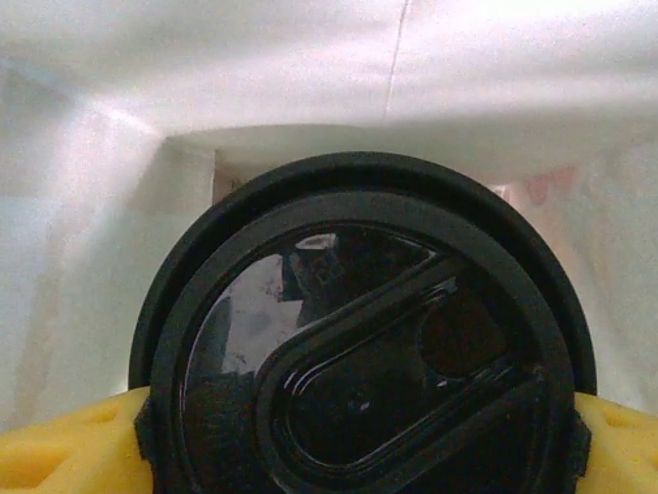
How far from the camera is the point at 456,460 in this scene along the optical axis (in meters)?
0.087

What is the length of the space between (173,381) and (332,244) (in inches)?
1.43

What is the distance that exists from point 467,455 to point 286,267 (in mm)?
45

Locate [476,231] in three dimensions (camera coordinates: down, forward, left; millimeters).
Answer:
(-3, 87, -26)

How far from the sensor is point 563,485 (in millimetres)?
84

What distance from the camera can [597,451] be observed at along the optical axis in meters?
0.072

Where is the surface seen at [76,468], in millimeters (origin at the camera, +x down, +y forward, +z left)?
(28, 66, 32)

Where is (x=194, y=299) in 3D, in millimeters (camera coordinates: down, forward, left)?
(9, 90, 23)

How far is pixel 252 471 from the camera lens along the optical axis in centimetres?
9.0

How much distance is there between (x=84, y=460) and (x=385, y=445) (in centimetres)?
4.8

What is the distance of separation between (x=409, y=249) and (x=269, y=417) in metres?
0.038

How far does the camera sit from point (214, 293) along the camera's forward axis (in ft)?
0.297

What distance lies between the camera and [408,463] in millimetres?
87

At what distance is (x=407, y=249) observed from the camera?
9.1 centimetres

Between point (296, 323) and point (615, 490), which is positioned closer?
point (615, 490)

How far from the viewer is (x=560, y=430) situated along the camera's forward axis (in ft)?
0.277

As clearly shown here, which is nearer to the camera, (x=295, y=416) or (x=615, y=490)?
(x=615, y=490)

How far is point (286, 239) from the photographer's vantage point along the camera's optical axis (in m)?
0.091

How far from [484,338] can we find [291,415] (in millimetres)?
37
